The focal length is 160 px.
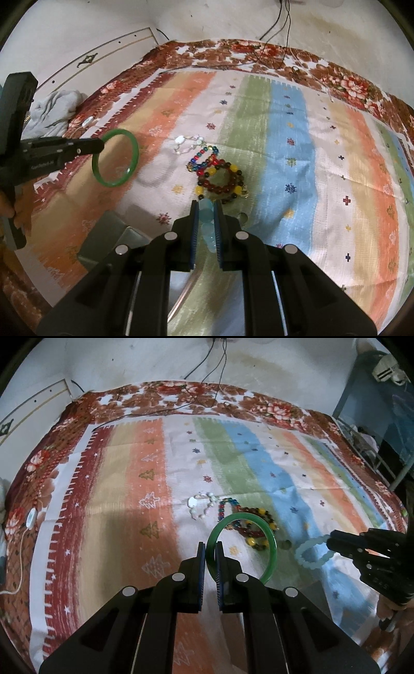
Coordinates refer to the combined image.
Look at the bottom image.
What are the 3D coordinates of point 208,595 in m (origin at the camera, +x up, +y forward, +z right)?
(-0.127, 0.209, -0.002)

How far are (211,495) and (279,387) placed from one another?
109.8 centimetres

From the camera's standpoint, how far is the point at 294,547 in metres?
0.292

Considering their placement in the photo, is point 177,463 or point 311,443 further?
point 311,443

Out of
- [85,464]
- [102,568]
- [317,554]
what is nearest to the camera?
[102,568]

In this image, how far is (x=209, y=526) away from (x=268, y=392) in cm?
111.3

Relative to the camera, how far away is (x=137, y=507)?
0.281 metres

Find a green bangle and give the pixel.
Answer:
[272,542]

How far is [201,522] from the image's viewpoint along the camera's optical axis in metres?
0.289

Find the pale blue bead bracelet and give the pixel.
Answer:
[301, 559]

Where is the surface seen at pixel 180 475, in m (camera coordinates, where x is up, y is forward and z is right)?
(0.076, 0.352, -0.065)

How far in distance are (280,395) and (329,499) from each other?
36.85 inches

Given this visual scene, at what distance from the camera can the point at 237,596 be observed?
0.228 feet

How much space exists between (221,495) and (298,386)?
119.2 cm

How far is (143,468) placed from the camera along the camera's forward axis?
34.5 cm

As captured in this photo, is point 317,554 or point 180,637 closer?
point 180,637

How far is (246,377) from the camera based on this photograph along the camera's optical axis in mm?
755

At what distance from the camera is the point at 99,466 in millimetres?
328

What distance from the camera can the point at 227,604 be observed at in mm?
66
